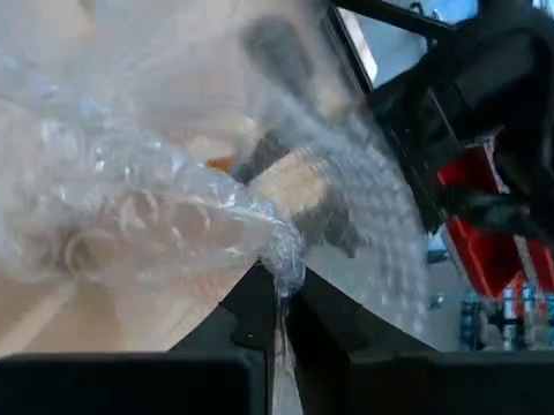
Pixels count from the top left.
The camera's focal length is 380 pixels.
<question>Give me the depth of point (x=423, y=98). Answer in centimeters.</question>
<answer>about 21.4 cm</answer>
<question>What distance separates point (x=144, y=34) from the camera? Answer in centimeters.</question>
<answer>about 33.2 cm</answer>
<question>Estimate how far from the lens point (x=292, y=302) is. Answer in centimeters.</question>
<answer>about 8.7 cm</answer>
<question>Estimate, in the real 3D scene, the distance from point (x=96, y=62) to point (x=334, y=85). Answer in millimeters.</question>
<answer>about 412 mm</answer>
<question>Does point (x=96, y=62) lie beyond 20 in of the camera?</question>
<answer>nope</answer>
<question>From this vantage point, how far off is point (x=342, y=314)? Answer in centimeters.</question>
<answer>about 7.2 cm</answer>
